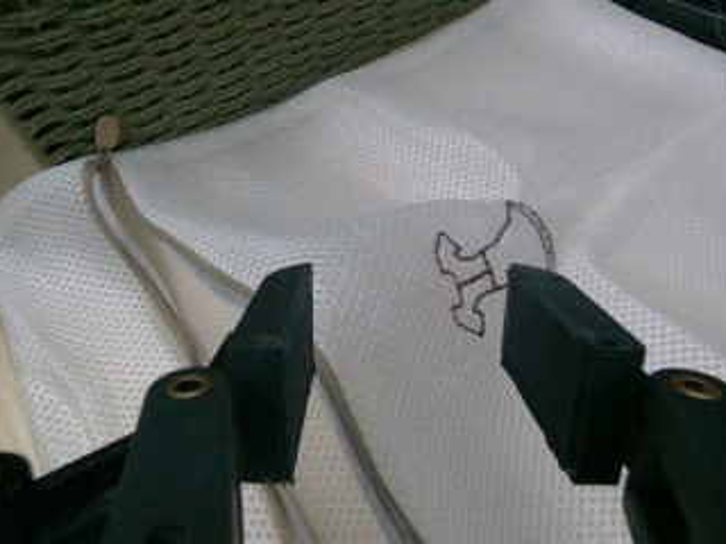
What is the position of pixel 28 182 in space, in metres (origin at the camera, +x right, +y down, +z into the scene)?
(-0.166, -0.044, 0.244)

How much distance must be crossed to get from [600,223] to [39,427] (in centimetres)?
29.0

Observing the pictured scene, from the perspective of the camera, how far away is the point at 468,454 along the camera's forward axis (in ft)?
0.616

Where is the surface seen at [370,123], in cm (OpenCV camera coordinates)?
(0.5, -9.4, 31.2)

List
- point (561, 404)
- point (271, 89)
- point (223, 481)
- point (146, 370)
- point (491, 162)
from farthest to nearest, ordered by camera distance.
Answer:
1. point (271, 89)
2. point (491, 162)
3. point (146, 370)
4. point (561, 404)
5. point (223, 481)

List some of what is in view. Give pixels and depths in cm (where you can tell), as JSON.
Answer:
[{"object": "mesh bag", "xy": [568, 180]}, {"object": "green basket", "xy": [171, 57], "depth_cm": 25.8}]

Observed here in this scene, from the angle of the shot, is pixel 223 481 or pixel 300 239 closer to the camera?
pixel 223 481

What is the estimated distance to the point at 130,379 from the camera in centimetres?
22.0

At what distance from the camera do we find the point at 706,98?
32.5cm

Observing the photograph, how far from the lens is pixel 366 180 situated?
0.943ft

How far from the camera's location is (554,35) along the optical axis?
1.202 ft

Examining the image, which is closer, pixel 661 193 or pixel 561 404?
pixel 561 404

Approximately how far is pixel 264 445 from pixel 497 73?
333 mm

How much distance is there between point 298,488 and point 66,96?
21.2 cm

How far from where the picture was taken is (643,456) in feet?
0.227

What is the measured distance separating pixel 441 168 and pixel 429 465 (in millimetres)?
171

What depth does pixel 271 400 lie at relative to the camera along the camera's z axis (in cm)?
7.5

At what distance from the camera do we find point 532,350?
90 millimetres
